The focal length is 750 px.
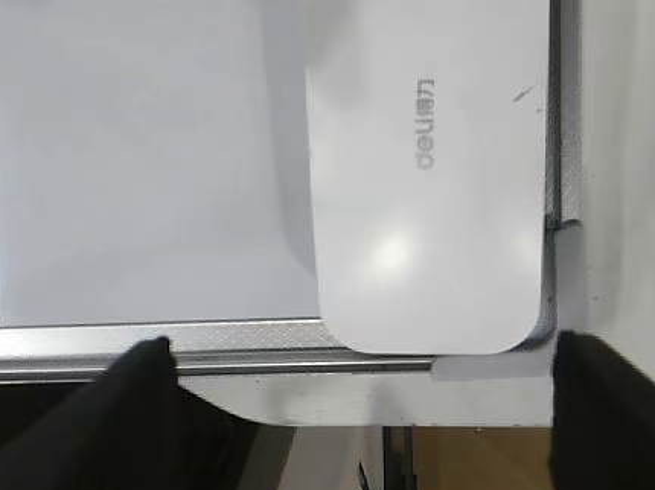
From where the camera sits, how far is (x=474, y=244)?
19.4cm

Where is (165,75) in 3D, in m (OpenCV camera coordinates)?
(-0.048, -0.050, 0.223)

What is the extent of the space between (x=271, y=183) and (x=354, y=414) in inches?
3.37

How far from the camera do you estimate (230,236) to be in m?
0.233

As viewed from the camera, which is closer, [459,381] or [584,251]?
[584,251]

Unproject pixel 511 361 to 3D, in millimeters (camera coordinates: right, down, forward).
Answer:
(56, 35, 225)

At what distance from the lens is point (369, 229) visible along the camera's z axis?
0.196m

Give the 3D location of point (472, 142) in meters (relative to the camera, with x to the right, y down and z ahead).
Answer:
(0.036, -0.026, 0.185)

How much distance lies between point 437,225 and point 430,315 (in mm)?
26

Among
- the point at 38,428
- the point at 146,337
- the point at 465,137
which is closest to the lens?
the point at 38,428

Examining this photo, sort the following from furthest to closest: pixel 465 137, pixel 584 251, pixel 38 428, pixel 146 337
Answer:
pixel 146 337 → pixel 584 251 → pixel 465 137 → pixel 38 428

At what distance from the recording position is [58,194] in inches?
9.33

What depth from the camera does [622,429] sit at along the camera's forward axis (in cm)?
9.0

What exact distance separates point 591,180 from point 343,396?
108 mm

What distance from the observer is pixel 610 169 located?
222 mm

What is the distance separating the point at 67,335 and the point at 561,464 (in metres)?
0.180

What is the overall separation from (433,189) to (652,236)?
0.271ft

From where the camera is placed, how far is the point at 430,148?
0.187m

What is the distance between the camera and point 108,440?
3.77 inches

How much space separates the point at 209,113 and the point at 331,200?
5.4cm

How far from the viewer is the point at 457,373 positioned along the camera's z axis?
0.747 ft

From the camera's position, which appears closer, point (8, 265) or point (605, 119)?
point (605, 119)

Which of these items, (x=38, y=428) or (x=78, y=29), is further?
(x=78, y=29)
